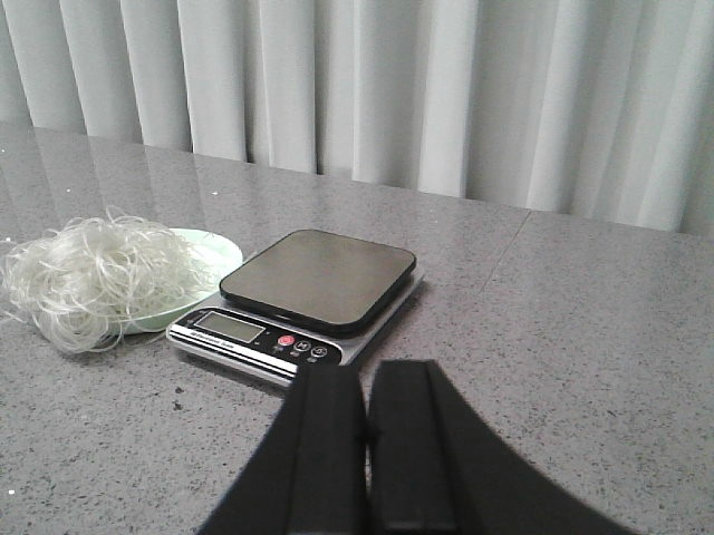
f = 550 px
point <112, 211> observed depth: 68.8 centimetres.
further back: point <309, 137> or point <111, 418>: Point <309, 137>.
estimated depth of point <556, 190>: 71.1 centimetres.
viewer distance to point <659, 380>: 41.2 centimetres.
